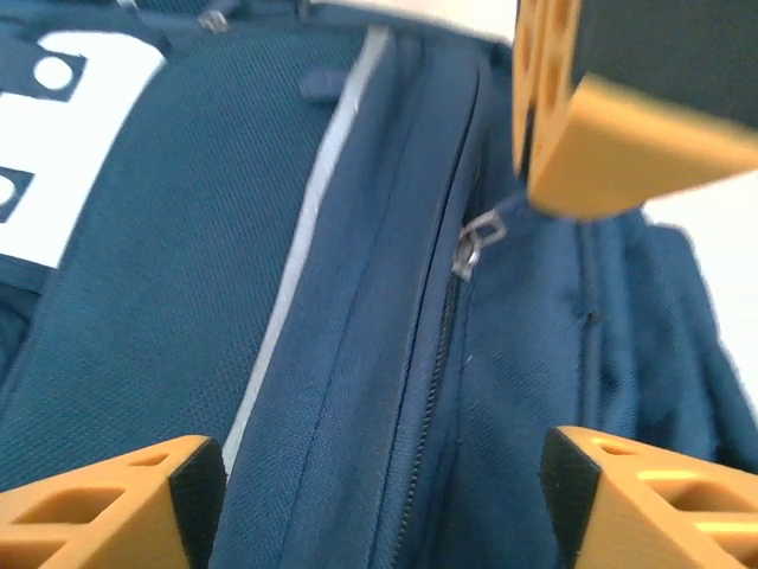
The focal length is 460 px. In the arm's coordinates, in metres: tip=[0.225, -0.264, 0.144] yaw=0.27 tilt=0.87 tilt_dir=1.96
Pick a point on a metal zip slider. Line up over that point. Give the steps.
Metal zip slider: pixel (467, 255)
Where the gripper would land: (390, 455)
Error right in the picture: about 0.024 m
Error up in the picture: about 0.060 m
Picture right, in the arm's axes = (cos(yaw), sin(yaw)) = (cos(0.27), sin(0.27)) = (0.964, 0.267)
Picture up, in the arm's axes = (-sin(yaw), cos(yaw)) = (-0.267, 0.964)
Move = error right * picture right + error up * picture up = 0.024 * (0.964, 0.267) + 0.060 * (-0.267, 0.964) = (0.007, 0.064) m
Goal = tip + move = (0.225, -0.264) + (0.007, 0.064) = (0.232, -0.200) m
Length of the move = sqrt(0.007^2 + 0.064^2) = 0.064 m
Lined up before moving (within 0.02 m)? 0.064 >= 0.02, so no
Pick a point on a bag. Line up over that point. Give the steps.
Bag: pixel (312, 275)
Where the gripper would land: (390, 455)
Error right in the picture: about -0.023 m
Error up in the picture: about 0.050 m
Picture right, in the arm's axes = (cos(yaw), sin(yaw)) = (cos(0.27), sin(0.27)) = (0.964, 0.267)
Picture up, in the arm's axes = (-sin(yaw), cos(yaw)) = (-0.267, 0.964)
Move = error right * picture right + error up * picture up = -0.023 * (0.964, 0.267) + 0.050 * (-0.267, 0.964) = (-0.036, 0.042) m
Goal = tip + move = (0.225, -0.264) + (-0.036, 0.042) = (0.189, -0.222) m
Length of the move = sqrt((-0.036)^2 + 0.042^2) = 0.055 m
Lined up before moving (within 0.02 m)? 0.055 >= 0.02, so no
